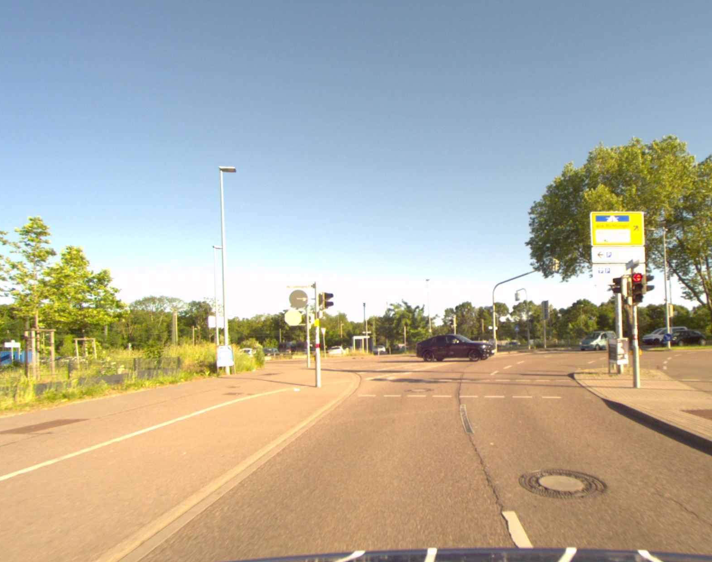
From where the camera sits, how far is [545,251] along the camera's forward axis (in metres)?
46.3

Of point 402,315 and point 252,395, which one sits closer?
point 252,395

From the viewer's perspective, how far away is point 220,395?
475 inches

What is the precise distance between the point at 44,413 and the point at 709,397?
15.1 m

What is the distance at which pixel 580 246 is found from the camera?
137 ft

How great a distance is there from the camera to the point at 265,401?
36.3 feet

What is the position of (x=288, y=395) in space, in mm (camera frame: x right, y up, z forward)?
(-1841, -3364, 12121)

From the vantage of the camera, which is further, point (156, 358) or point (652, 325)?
point (652, 325)

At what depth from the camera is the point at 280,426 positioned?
320 inches

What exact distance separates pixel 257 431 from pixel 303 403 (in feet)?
9.83

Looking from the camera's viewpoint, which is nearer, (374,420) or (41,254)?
(374,420)

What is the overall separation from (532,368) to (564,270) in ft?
115

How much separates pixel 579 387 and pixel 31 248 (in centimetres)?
1792

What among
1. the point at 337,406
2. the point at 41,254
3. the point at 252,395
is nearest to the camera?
the point at 337,406

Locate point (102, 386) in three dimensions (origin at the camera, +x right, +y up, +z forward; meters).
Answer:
(-7.13, -3.20, 13.23)

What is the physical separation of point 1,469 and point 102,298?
63.8ft

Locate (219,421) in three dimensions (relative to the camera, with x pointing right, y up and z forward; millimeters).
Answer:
(-2634, -2865, 8553)

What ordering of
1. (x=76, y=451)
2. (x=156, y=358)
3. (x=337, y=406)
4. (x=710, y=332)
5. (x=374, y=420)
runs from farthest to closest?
1. (x=710, y=332)
2. (x=156, y=358)
3. (x=337, y=406)
4. (x=374, y=420)
5. (x=76, y=451)

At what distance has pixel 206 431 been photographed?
306 inches

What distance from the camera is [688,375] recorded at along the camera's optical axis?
12.1m

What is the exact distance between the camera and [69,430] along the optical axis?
8019 mm

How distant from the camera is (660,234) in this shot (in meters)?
45.9

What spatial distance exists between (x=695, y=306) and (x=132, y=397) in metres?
57.7
